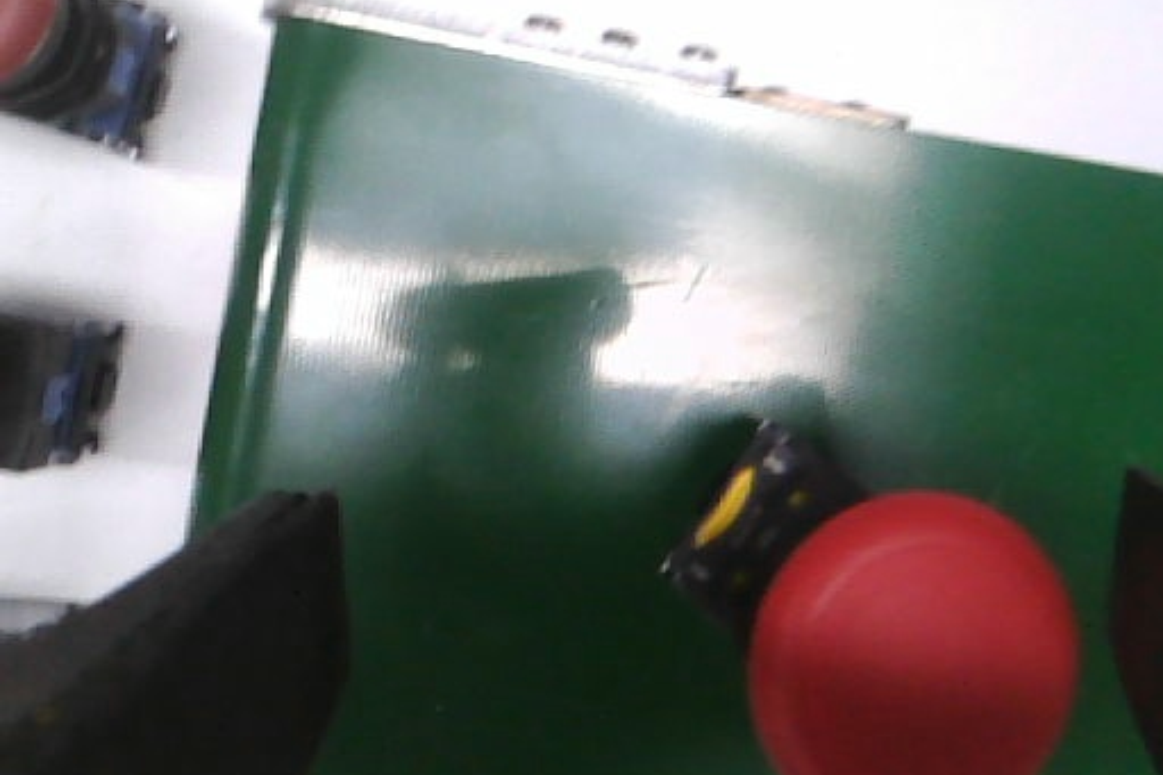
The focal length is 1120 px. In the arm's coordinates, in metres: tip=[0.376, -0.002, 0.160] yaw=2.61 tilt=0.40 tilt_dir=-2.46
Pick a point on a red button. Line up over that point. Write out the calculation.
Red button: pixel (916, 651)
Going straight down, the gripper lands at: (646, 501)
Error right in the picture ~ 0.025 m
Error up in the picture ~ -0.006 m
Picture right, in the arm's axes = (cos(yaw), sin(yaw)) = (cos(2.61), sin(2.61)) = (-0.862, 0.507)
Picture up, in the arm's axes = (-sin(yaw), cos(yaw)) = (-0.507, -0.862)
Move = error right * picture right + error up * picture up = 0.025 * (-0.862, 0.507) + (-0.006) * (-0.507, -0.862) = (-0.019, 0.018) m
Target = tip + move = (0.376, -0.002) + (-0.019, 0.018) = (0.357, 0.016) m
Length of the move = sqrt((-0.019)**2 + 0.018**2) = 0.026 m
Lined up before the move (within 0.02 m)? 0.026 >= 0.02, so no
